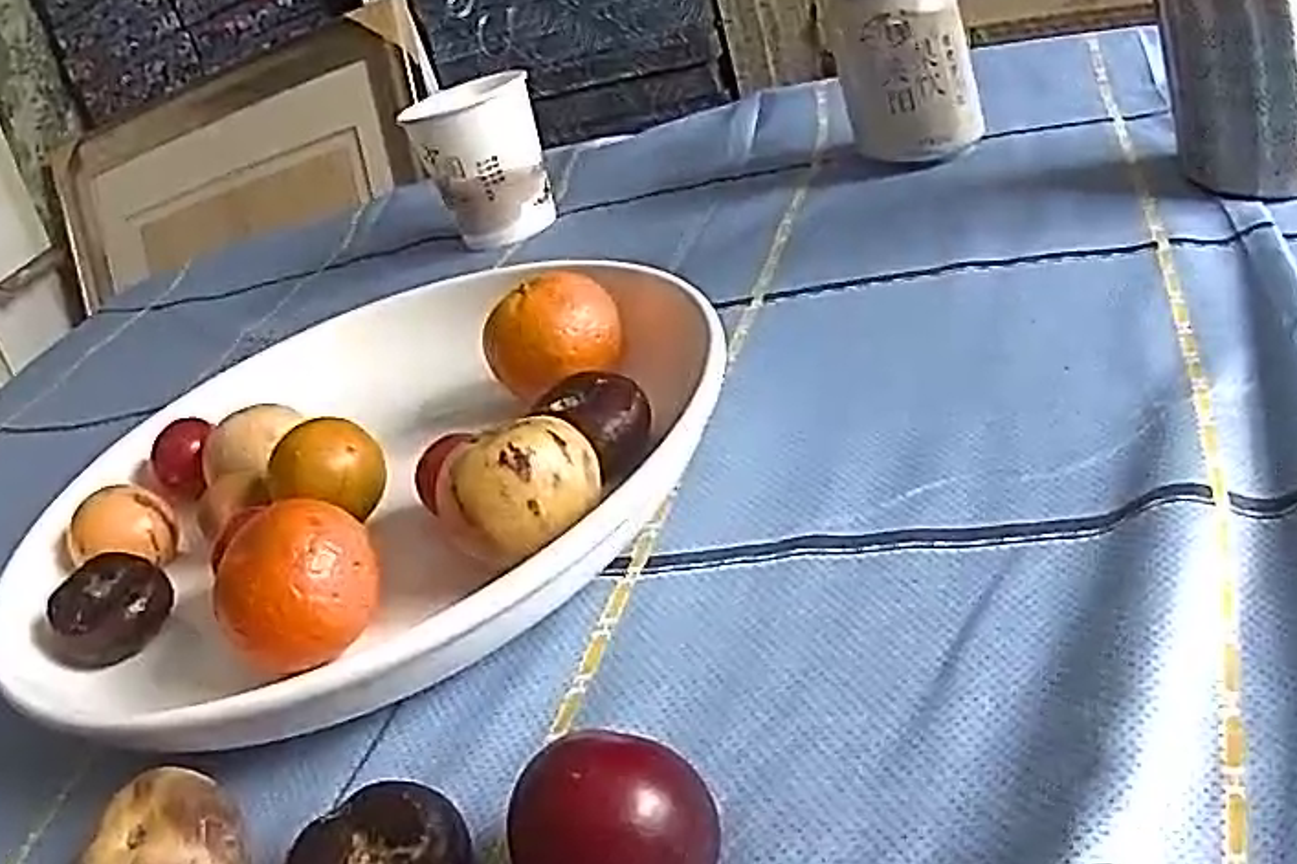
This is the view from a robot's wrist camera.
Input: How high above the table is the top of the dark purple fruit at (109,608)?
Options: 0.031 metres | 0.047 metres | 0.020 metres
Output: 0.031 metres
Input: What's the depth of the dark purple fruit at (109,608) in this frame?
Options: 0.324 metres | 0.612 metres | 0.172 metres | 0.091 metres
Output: 0.324 metres
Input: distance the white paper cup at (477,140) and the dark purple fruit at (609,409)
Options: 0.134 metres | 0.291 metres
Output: 0.291 metres
